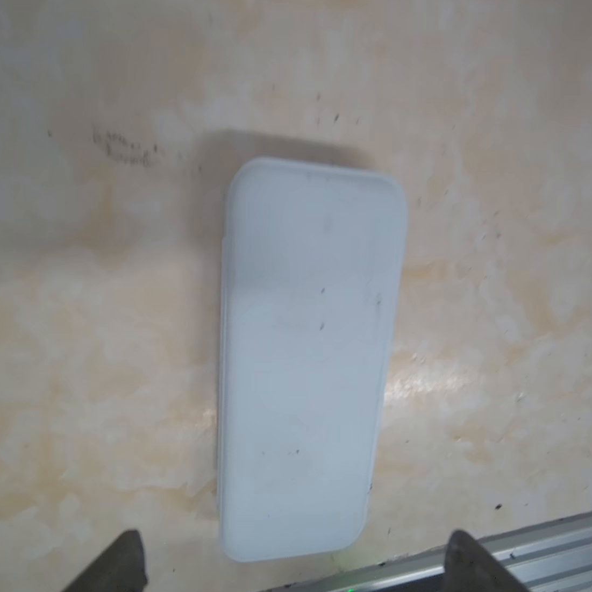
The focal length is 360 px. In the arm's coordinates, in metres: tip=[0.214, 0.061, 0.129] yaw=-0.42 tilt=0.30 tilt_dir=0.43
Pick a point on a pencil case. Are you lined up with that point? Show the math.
Pencil case: pixel (309, 358)
Where the gripper would land: (245, 393)
Offset right in the image ≈ 0.033 m
Offset up in the image ≈ 0.016 m
Image right, in the arm's axes = (cos(yaw), sin(yaw)) = (cos(-0.42), sin(-0.42)) = (0.913, -0.408)
Image up, in the arm's axes = (-sin(yaw), cos(yaw)) = (0.408, 0.913)
Move = offset right · image right + offset up · image up = 0.033 · (0.913, -0.408) + 0.016 · (0.408, 0.913) = (0.037, 0.001) m
Goal = tip + move = (0.214, 0.061) + (0.037, 0.001) = (0.251, 0.062) m
Length of the move = √(0.037² + 0.001²) = 0.037 m
Lined up (within 0.02 m)? 0.037 ≥ 0.02, so no
